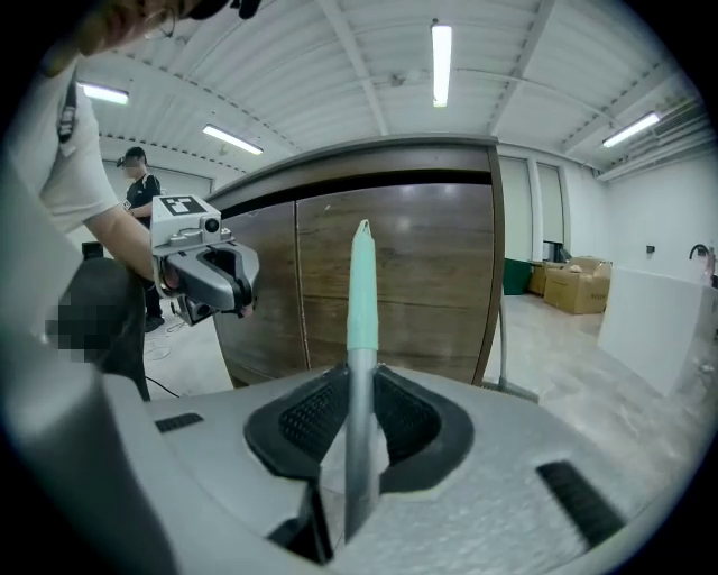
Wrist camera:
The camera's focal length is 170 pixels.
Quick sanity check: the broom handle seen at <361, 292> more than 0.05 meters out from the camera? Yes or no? Yes.
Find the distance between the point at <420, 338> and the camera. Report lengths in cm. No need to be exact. 30
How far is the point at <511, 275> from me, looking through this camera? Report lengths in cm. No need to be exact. 205
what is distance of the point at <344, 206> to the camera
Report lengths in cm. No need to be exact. 30
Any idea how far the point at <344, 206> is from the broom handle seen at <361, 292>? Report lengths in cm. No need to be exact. 24
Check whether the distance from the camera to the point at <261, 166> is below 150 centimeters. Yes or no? No.
